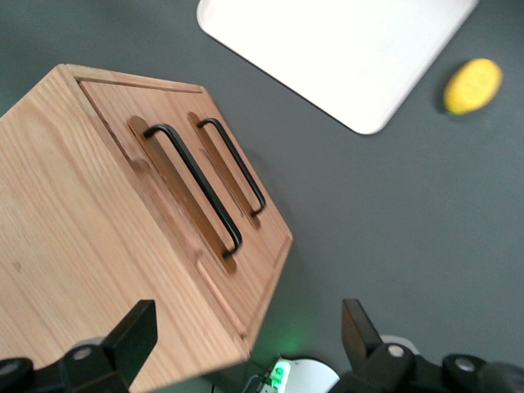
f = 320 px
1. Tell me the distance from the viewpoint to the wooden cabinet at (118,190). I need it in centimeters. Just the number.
29.0
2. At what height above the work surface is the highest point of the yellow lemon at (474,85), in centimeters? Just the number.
4.2
